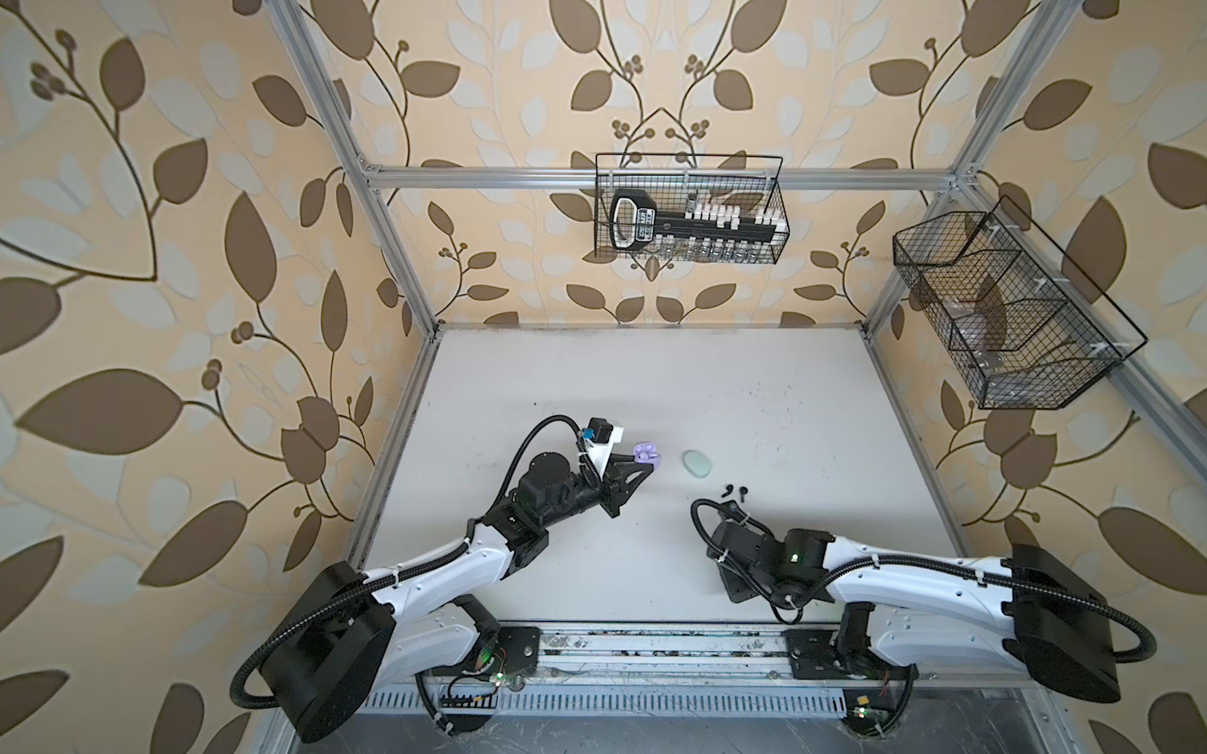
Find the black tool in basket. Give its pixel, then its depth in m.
(636, 220), 0.848 m
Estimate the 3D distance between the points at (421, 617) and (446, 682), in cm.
32.4
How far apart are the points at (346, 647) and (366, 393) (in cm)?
67.4
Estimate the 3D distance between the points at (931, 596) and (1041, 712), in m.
0.483
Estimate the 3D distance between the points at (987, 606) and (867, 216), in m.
0.823
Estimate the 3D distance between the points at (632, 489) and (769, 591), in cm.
24.3
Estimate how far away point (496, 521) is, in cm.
62.5
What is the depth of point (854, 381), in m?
1.117
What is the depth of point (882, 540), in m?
0.871
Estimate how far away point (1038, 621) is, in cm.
41.2
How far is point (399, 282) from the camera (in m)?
1.123
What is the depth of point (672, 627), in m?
0.776
